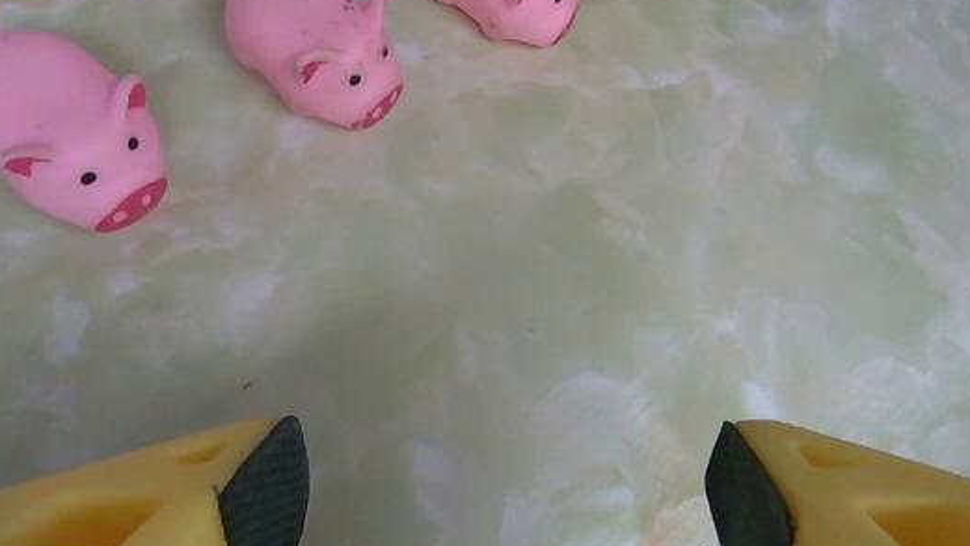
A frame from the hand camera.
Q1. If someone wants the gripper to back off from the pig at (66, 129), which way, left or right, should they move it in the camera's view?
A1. Right.

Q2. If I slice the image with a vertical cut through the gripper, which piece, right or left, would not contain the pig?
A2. Right.

